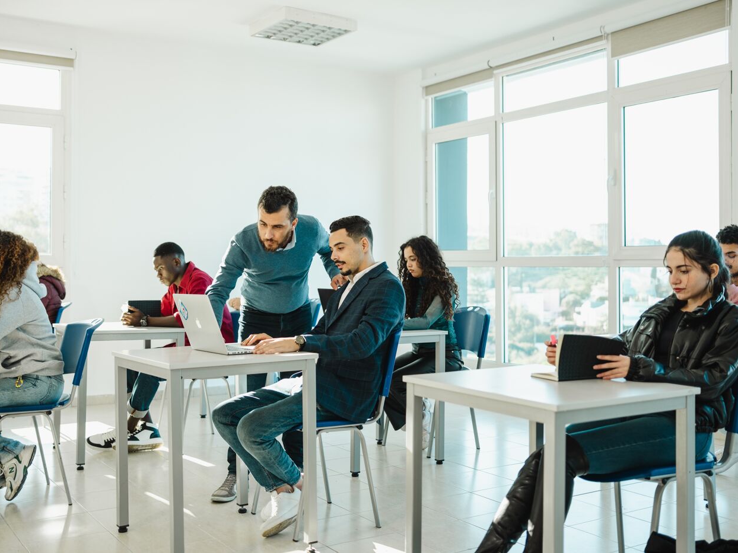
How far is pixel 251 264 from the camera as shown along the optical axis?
366 cm

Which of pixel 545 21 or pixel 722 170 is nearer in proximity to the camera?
pixel 722 170

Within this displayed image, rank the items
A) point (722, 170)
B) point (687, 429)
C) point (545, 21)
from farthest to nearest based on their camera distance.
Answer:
1. point (545, 21)
2. point (722, 170)
3. point (687, 429)

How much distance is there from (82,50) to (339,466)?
3693mm

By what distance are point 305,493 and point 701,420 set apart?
52.8 inches

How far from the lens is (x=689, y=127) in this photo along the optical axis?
16.0 feet

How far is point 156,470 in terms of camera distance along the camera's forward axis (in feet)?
12.9

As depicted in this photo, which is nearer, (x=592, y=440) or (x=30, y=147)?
(x=592, y=440)

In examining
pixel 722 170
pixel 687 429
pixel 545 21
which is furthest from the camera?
pixel 545 21

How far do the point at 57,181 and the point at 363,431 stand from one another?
2918 millimetres

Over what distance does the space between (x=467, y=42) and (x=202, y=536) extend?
4.46 metres

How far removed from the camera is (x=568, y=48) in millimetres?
5582

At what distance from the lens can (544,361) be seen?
5821 millimetres

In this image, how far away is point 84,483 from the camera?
366 centimetres

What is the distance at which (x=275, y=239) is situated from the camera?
342 centimetres

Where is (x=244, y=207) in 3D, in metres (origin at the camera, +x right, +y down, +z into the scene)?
(-1.03, -0.57, 6.44)

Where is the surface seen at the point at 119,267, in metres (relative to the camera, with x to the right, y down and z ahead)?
(-1.88, -0.07, 5.88)

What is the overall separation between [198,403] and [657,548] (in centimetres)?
430

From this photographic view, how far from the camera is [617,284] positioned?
5.31 m

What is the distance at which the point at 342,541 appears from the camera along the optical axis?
2872mm

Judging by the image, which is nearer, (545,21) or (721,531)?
(721,531)

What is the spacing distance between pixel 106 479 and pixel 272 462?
4.44 ft

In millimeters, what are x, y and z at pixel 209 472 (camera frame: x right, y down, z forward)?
(-799, 978, 3892)
